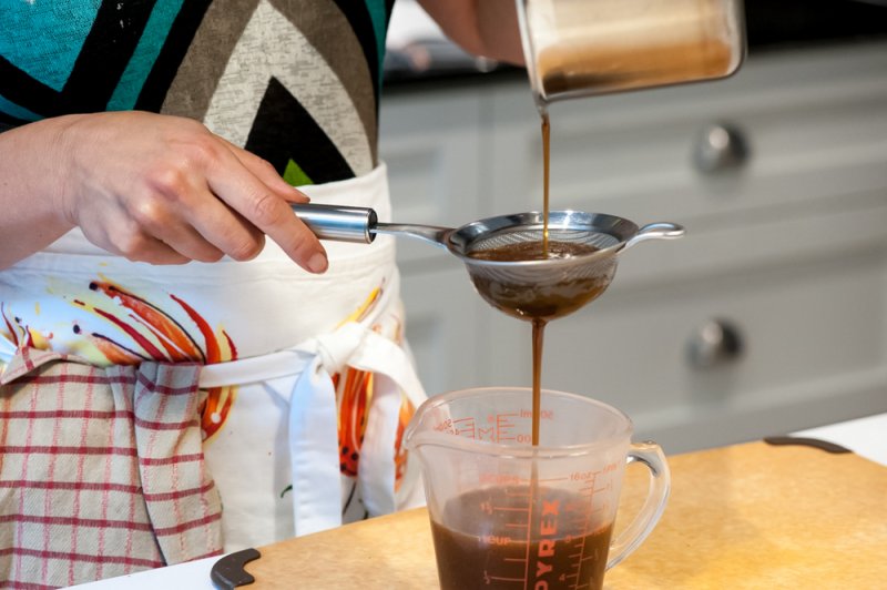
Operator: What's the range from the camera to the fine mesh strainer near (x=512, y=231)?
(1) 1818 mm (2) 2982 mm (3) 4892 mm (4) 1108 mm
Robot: 4
